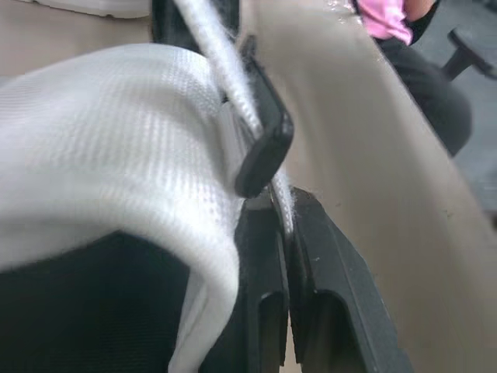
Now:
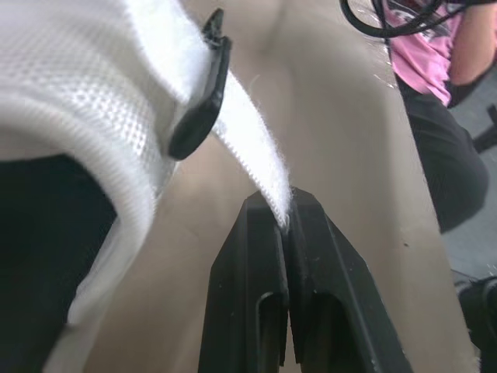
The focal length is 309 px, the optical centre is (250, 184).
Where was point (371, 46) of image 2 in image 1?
[346, 22]
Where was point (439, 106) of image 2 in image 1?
[403, 47]
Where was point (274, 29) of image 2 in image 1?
[260, 39]
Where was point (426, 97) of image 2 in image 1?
[389, 42]
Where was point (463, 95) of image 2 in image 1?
[423, 28]
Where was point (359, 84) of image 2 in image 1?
[354, 69]
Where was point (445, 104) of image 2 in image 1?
[408, 43]
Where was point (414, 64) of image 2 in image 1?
[370, 12]
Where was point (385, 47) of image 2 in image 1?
[358, 18]
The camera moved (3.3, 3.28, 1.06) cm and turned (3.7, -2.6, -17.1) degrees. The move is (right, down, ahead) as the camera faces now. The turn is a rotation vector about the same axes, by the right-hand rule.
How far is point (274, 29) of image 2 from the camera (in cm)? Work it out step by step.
Same point in image 1: (260, 39)
Lens distortion: small
With the camera's turn undone = (260, 39) rotated by (-3.7, 2.6, 17.1) degrees = (312, 73)
Parallax in y = 73 - 29 = 44 px
Pixels from centre = 73 - 184 = -111 px
Depth = (focal length * move down - pixels from centre * move ahead) / parallax = (309 * 3.28 - (-111) * 1.06) / 44 = (1013.52 - (-117.66)) / 44 = 1131.18 / 44 = 25.7 cm
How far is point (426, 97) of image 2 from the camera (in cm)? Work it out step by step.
Same point in image 1: (389, 42)
Lens distortion: small
With the camera's turn undone = (389, 42) rotated by (-3.7, 2.6, 17.1) degrees = (436, 111)
Parallax in y = 111 - 97 = 14 px
Pixels from centre = 111 - 184 = -73 px
Depth = (focal length * move down - pixels from centre * move ahead) / parallax = (309 * 3.28 - (-73) * 1.06) / 14 = (1013.52 - (-77.38)) / 14 = 1090.9 / 14 = 77.9 cm
